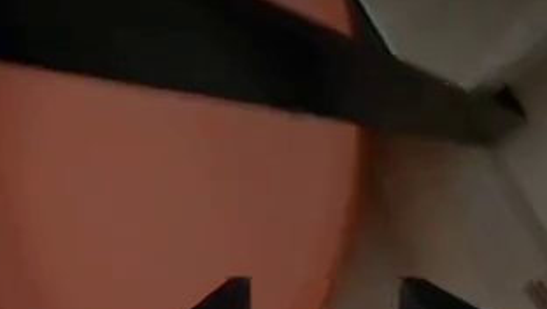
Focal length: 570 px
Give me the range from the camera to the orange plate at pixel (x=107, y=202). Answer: The orange plate at pixel (x=107, y=202) sits about 18.1 centimeters away.
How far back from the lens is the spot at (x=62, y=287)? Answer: 19.1 centimeters.
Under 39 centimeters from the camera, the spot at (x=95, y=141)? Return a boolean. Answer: true
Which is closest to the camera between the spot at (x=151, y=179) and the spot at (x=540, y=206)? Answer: That's the spot at (x=540, y=206).
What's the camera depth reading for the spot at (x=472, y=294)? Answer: I'd estimate 12.2 centimeters.
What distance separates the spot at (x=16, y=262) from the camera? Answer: Around 20.5 centimeters.
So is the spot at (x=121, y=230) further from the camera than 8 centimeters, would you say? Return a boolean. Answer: true
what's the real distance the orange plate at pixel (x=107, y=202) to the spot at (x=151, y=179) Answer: Looks like 2.0 centimeters.
